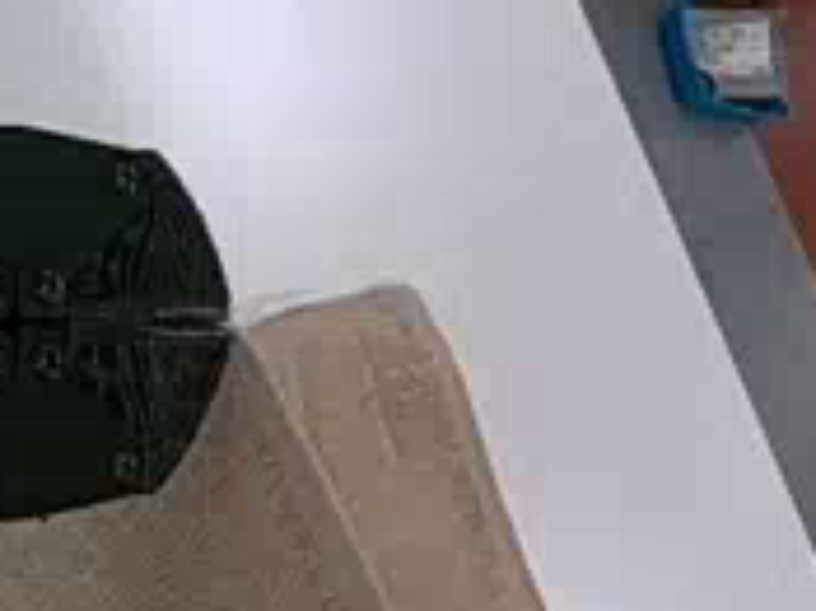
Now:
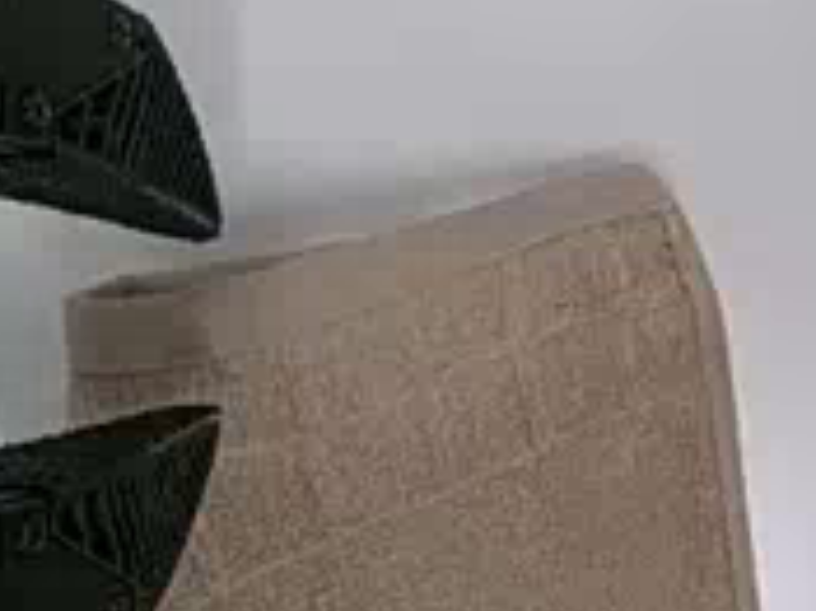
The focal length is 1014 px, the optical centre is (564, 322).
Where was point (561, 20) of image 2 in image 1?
[444, 317]
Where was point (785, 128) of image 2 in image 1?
[599, 354]
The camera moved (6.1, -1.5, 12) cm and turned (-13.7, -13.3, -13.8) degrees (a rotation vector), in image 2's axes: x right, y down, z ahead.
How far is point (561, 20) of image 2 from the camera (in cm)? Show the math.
In image 1: (444, 317)
Lens distortion: small
Without the rotation = (444, 317) rotated by (13.7, 13.3, 13.8) degrees = (714, 70)
Parallax in x = 714 - 561 = 153 px
Pixels from centre = 714 - 564 = 150 px
Depth = (focal length · move right - pixels from centre · move ahead) / parallax = (1014 · 6.1 - 150 · 12) / 153 = (6185.4 - 1800) / 153 = 4385.4 / 153 = 28.7 cm
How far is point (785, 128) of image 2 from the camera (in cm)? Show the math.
In image 1: (599, 354)
Lens distortion: small
Without the rotation = (599, 354) rotated by (13.7, 13.3, 13.8) degrees = (864, 144)
Parallax in x = 864 - 785 = 79 px
Pixels from centre = 864 - 564 = 300 px
Depth = (focal length · move right - pixels from centre · move ahead) / parallax = (1014 · 6.1 - 300 · 12) / 79 = (6185.4 - 3600) / 79 = 2585.4 / 79 = 32.7 cm
